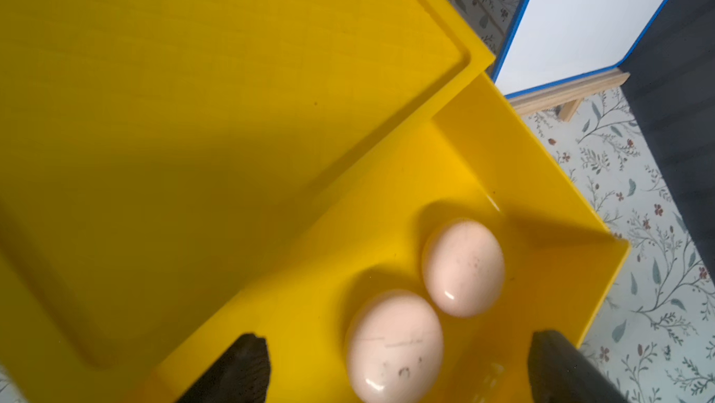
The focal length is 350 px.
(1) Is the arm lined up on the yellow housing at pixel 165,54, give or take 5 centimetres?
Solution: Nope
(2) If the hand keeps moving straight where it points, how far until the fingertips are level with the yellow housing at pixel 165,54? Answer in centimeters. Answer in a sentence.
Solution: Along where the gripper points, the separation between its tips and the yellow housing at pixel 165,54 is 5.3 centimetres.
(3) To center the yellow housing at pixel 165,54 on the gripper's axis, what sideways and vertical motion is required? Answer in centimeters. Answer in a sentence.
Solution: To center the yellow housing at pixel 165,54 on the tool axis, the gripper moves 7.5 centimetres left and 6.2 centimetres up.
